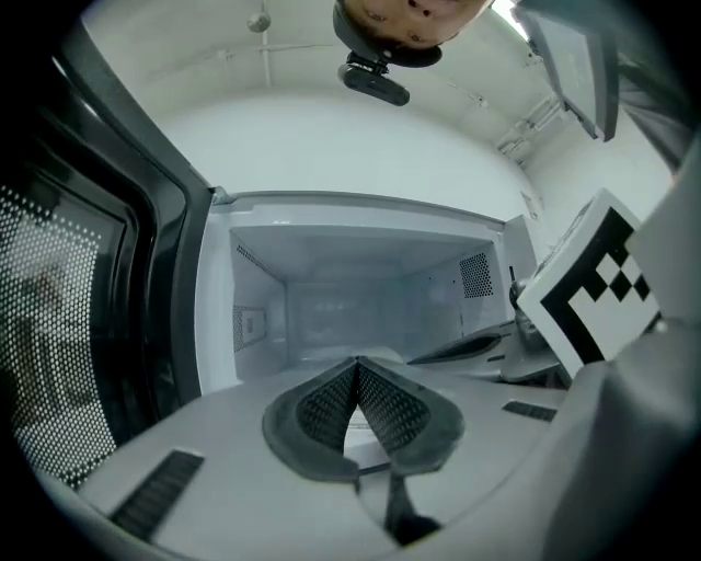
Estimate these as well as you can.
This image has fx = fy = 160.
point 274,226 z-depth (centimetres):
15
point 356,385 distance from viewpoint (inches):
4
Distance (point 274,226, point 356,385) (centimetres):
15
